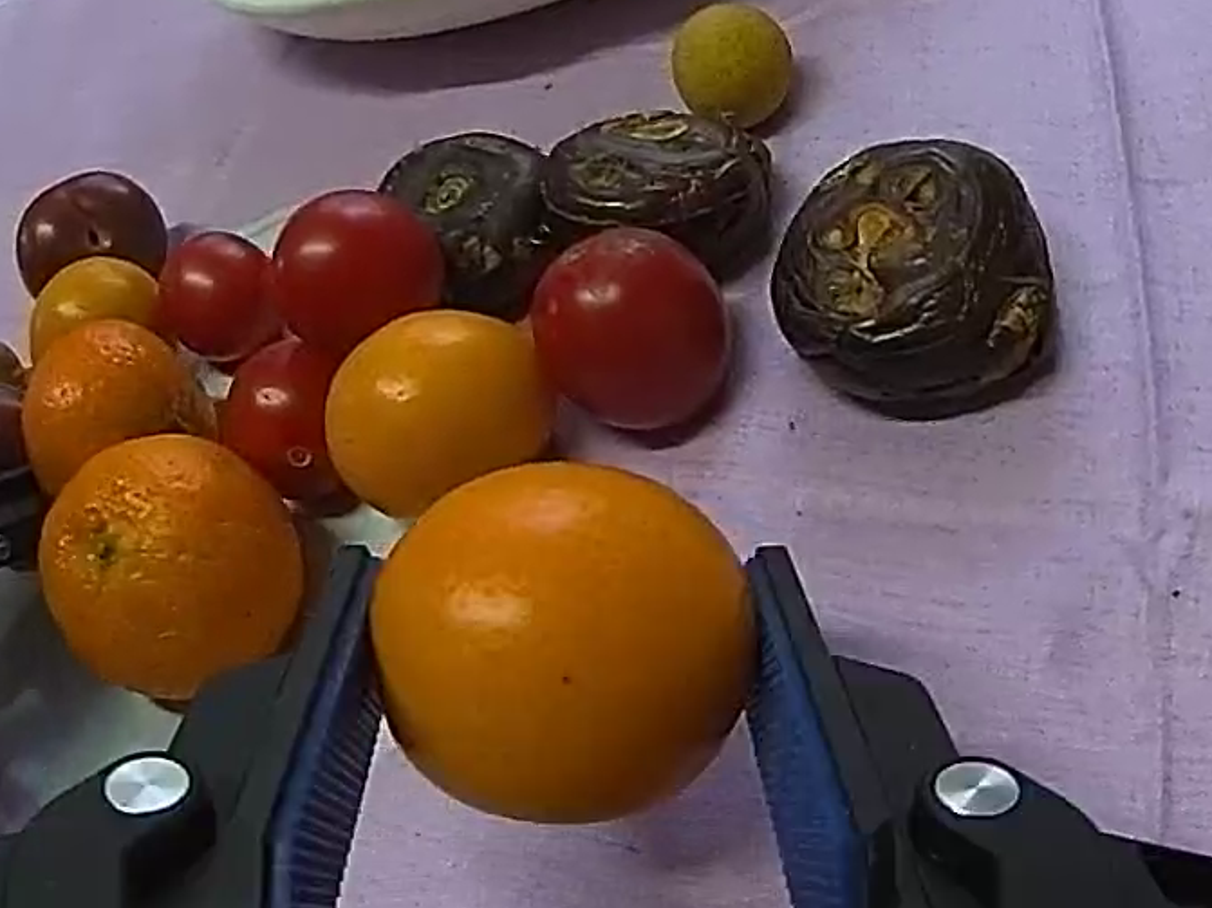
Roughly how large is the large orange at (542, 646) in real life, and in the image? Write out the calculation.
True size: about 3.6 cm
Opposite edges: (381, 678), (750, 606)
Apparent size = sqrt((750 - 381)^2 + (678 - 606)^2) = 376 px
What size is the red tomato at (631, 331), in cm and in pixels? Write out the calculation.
True size: about 3.2 cm
Opposite edges: (603, 232), (660, 428)
Apparent size = sqrt((660 - 603)^2 + (428 - 232)^2) = 204 px
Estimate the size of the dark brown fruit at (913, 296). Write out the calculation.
True size: about 4.3 cm
Opposite edges: (888, 145), (933, 416)
Apparent size = sqrt((933 - 888)^2 + (416 - 145)^2) = 275 px
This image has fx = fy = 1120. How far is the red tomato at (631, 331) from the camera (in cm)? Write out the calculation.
Distance from the camera = focal length * true size / apparent size = 1120 * 3.2 / 204 = 17.6 cm
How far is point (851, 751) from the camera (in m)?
0.082
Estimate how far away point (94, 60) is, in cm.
42.7
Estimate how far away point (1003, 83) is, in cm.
20.3
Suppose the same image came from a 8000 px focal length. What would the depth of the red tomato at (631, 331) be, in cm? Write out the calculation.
Distance from the camera = focal length * true size / apparent size = 8000 * 3.2 / 204 = 125.5 cm
